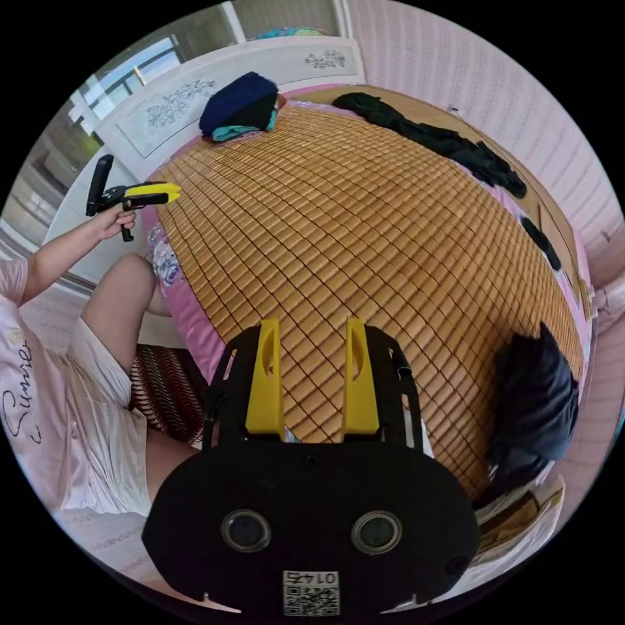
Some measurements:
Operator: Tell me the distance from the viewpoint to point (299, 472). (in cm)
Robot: Roughly 4.1 cm from the viewpoint.
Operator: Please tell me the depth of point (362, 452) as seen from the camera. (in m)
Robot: I'd estimate 0.045 m.
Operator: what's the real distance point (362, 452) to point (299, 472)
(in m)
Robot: Looks like 0.019 m.
